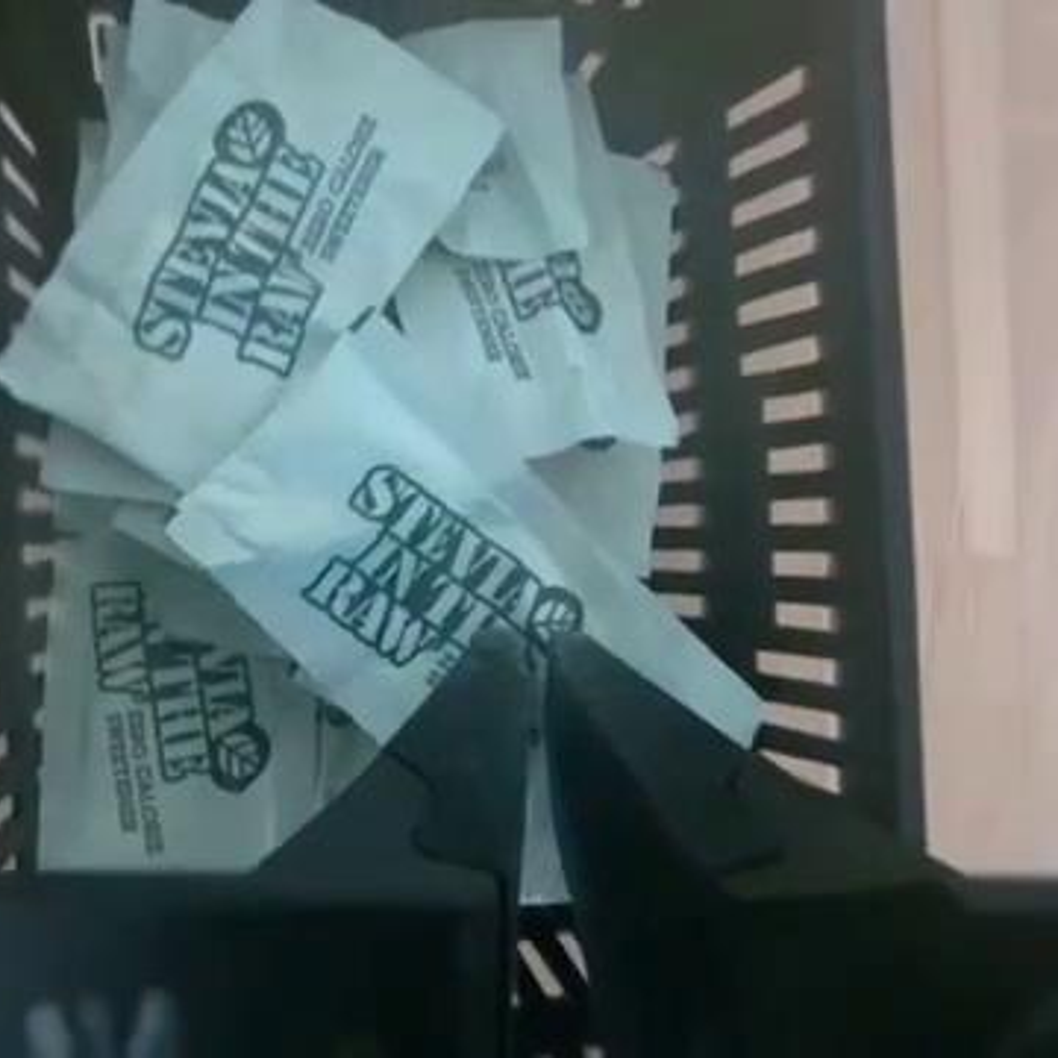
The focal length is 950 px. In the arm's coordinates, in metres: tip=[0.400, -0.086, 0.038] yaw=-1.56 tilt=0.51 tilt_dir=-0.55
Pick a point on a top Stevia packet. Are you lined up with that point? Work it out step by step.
Top Stevia packet: at (454, 574)
Spot straight below the gripper: (410, 660)
Offset right in the image ~ -0.008 m (as if seen from straight overhead; perspective puts the point's pixel right of the landing spot)
Offset up in the image ~ 0.013 m
Image right, in the arm's axes = (cos(yaw), sin(yaw)) = (cos(-1.56), sin(-1.56)) = (0.011, -1.000)
Image up, in the arm's axes = (-sin(yaw), cos(yaw)) = (1.000, 0.011)
Move = offset right * image right + offset up * image up = -0.008 * (0.011, -1.000) + 0.013 * (1.000, 0.011) = (0.013, 0.008) m
Target = tip + move = (0.400, -0.086) + (0.013, 0.008) = (0.413, -0.078) m
Distance to move = sqrt(0.013**2 + 0.008**2) = 0.015 m
Lined up (within 0.02 m)? 0.015 < 0.02, so yes
